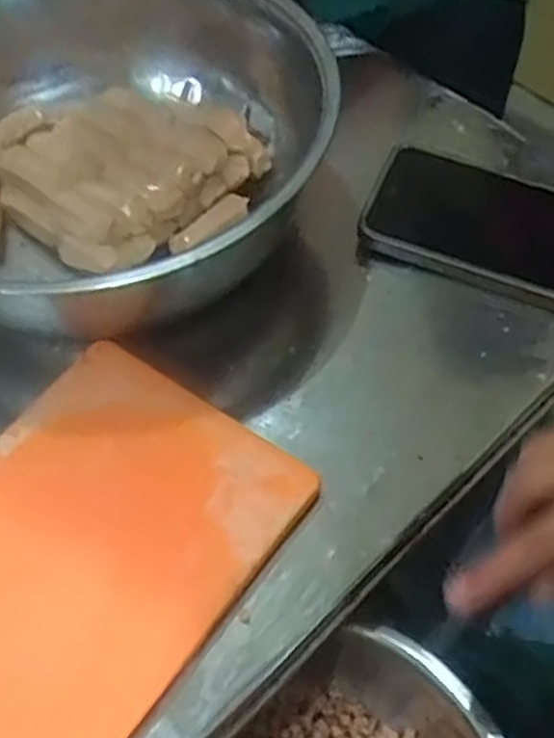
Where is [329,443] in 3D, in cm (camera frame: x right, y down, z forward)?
(2.7, 3.9, 38.8)

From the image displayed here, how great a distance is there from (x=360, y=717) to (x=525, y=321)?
24.1 cm

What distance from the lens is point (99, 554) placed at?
347 millimetres

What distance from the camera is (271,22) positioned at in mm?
480

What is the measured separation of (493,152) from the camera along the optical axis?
0.512m

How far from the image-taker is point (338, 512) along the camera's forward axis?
0.370 meters

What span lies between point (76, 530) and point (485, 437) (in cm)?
21.3

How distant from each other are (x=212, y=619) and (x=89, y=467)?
9.6cm

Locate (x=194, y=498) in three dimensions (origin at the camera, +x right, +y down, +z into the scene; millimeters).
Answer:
(-40, 63, 362)

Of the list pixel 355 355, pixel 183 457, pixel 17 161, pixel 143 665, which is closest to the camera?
pixel 143 665

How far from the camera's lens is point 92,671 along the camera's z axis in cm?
32.2

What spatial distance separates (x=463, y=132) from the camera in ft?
1.733

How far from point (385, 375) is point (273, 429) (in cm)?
6.8

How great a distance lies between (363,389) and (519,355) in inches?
3.68

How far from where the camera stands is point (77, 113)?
1.611 ft

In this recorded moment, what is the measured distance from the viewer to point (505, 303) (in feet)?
1.453

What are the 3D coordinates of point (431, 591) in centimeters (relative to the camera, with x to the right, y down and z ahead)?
(10.3, 14.8, 48.8)

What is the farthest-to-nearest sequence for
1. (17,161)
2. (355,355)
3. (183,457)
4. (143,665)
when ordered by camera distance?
1. (17,161)
2. (355,355)
3. (183,457)
4. (143,665)

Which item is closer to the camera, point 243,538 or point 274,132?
point 243,538

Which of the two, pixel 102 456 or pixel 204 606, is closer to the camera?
pixel 204 606

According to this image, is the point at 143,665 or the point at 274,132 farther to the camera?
the point at 274,132

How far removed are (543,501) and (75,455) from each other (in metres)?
0.219

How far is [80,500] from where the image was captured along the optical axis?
359 millimetres
